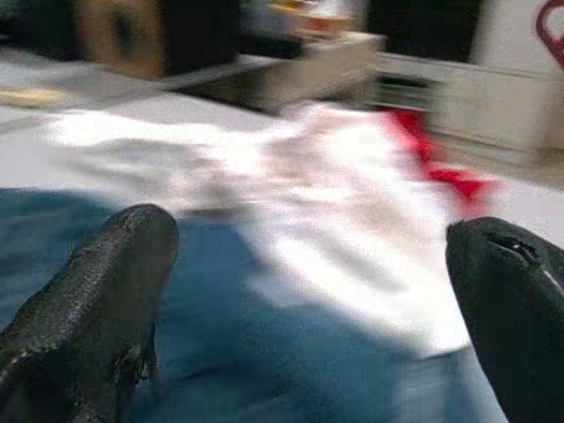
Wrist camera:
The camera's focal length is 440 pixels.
Q: Quick check: how far is the point at column 33, row 50 from the blue garment at column 252, row 372? Not visible? Then just say "N/A".
A: 1.024 meters
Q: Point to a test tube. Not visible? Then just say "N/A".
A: N/A
